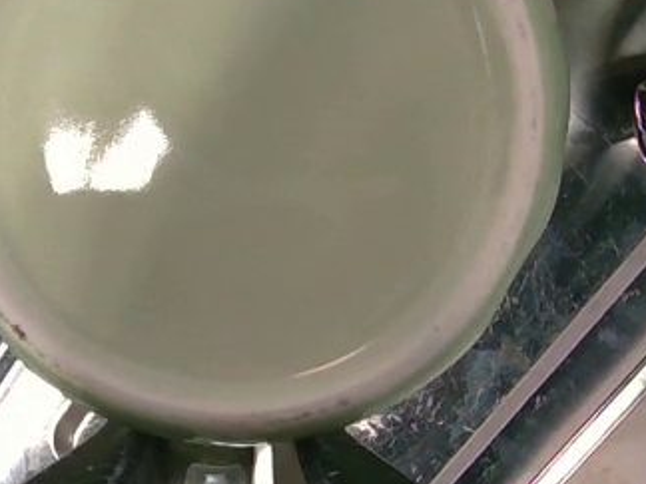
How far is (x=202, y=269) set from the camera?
9.6cm

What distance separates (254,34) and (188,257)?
0.028m

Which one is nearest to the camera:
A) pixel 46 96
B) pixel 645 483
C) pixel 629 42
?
pixel 46 96

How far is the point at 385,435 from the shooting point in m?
0.192

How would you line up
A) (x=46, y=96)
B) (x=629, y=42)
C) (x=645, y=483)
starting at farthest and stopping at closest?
(x=645, y=483)
(x=629, y=42)
(x=46, y=96)

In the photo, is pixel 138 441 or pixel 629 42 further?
pixel 629 42

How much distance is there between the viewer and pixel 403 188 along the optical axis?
0.096 meters

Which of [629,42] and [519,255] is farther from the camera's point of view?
[629,42]

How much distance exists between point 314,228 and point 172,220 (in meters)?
0.017

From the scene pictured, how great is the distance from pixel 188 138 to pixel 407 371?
3.9 centimetres

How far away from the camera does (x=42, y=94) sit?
9.1 centimetres

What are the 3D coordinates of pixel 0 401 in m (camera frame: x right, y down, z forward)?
(-0.080, 0.040, 0.184)

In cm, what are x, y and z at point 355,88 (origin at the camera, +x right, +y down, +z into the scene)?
(0.4, -1.8, 9.4)

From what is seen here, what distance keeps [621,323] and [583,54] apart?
0.204 ft

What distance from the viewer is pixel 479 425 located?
0.193 metres

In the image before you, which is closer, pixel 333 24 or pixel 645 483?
pixel 333 24

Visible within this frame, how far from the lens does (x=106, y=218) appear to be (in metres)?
0.094

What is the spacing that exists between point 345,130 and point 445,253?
1.9 cm

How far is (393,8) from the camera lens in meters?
0.094

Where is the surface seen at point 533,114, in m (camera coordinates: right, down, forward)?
(0.025, -0.015, 0.097)

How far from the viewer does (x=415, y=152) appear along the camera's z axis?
9.6 centimetres

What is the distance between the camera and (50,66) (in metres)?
0.091
